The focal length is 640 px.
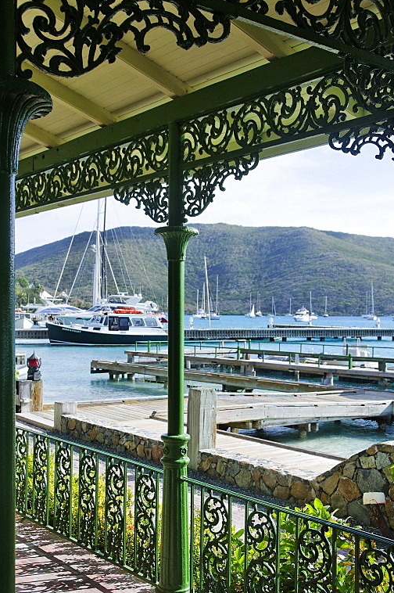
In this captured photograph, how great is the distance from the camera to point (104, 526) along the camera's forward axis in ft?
17.4

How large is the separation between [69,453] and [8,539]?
13.3ft

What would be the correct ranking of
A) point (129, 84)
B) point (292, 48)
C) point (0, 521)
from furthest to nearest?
point (129, 84)
point (292, 48)
point (0, 521)

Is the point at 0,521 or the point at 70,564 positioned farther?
the point at 70,564

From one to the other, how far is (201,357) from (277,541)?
25.9 meters

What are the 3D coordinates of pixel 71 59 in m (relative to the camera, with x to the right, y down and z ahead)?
(-0.38, -0.72, 1.96)

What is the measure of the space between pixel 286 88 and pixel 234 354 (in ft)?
95.1

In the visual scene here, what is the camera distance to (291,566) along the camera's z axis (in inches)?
154

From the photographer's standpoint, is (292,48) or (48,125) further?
(48,125)

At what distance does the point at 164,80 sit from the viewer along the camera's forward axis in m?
4.15

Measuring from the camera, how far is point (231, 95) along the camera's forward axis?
3.85 meters

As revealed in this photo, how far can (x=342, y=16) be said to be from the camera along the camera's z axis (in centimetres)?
248

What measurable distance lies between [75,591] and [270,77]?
3642 millimetres

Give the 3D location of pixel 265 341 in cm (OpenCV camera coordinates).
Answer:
(469, 310, 4371)

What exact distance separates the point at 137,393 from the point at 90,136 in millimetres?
22665

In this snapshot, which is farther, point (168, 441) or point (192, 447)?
point (192, 447)

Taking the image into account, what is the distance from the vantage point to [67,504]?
573 centimetres

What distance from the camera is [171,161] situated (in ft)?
14.3

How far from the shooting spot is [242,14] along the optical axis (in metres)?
2.29

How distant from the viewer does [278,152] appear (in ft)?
14.1

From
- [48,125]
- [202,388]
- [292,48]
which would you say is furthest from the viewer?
[202,388]

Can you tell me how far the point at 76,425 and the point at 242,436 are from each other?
11.8ft

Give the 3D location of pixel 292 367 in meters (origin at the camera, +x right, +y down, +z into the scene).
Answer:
(3.80, 2.82, 25.26)
